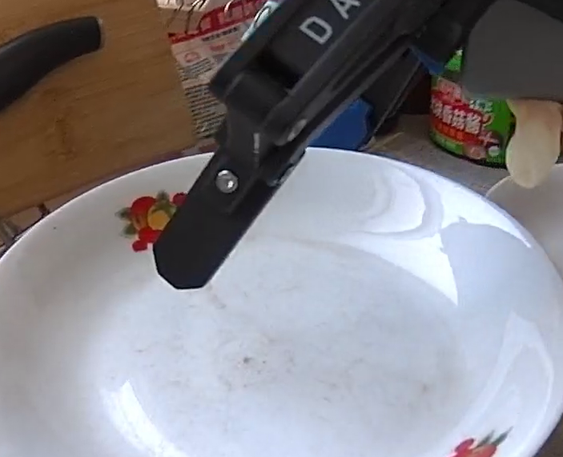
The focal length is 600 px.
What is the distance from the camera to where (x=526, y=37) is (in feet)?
0.529

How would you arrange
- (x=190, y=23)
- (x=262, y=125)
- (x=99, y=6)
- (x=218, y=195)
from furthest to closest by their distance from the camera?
(x=190, y=23) > (x=99, y=6) > (x=218, y=195) > (x=262, y=125)

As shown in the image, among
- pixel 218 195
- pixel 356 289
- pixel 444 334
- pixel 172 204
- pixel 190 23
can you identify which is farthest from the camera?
pixel 190 23

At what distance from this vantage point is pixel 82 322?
0.176m

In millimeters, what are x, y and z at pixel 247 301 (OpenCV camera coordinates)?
(-11, 24, 193)

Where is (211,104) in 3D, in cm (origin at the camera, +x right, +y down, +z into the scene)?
(-4.7, -8.6, 40.2)

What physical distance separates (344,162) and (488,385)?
0.339 feet

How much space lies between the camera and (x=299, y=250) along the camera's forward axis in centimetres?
21.2

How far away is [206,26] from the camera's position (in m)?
0.409

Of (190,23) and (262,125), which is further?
(190,23)

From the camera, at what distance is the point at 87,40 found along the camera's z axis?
27.8cm

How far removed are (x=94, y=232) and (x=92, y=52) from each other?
5.18 inches

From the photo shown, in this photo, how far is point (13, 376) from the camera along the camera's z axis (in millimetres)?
143

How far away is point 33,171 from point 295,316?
0.175m

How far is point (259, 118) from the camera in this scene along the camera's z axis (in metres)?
0.115

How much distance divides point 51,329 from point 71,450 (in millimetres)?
46

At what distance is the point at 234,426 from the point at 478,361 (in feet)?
0.229

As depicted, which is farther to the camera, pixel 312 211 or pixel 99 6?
pixel 99 6

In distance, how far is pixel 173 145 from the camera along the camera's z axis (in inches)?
13.01

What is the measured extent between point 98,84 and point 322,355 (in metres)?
0.206

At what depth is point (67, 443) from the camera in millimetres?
133

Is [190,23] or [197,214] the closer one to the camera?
[197,214]

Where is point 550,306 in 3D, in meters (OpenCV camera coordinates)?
(0.070, 0.018, 0.143)
